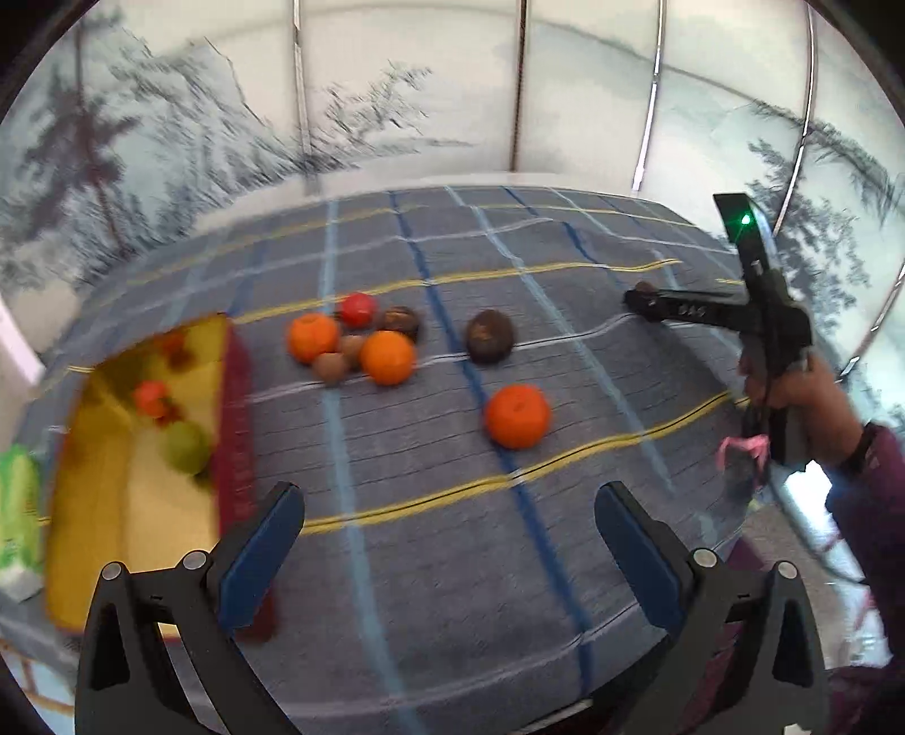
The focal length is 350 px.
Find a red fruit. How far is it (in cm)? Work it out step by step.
Position in the image: (360, 307)
Endpoints: (349, 328), (364, 293)
Size in the image = √((364 − 349)² + (328 − 293)²) = 38 px
True size ≈ 3.2 cm
Distance from the camera = focal length × true size / size in the image = 350 × 3.2 / 38 = 29.5 cm
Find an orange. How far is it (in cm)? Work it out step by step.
Position in the image: (516, 414)
Endpoints: (484, 416), (550, 416)
Size in the image = 550 − 484 = 66 px
True size ≈ 4.1 cm
Distance from the camera = focal length × true size / size in the image = 350 × 4.1 / 66 = 21.7 cm
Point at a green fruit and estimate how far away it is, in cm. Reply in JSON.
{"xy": [186, 448], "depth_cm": 17.6}
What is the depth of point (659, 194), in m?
0.891
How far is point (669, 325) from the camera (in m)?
0.308
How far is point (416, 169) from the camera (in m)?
0.703
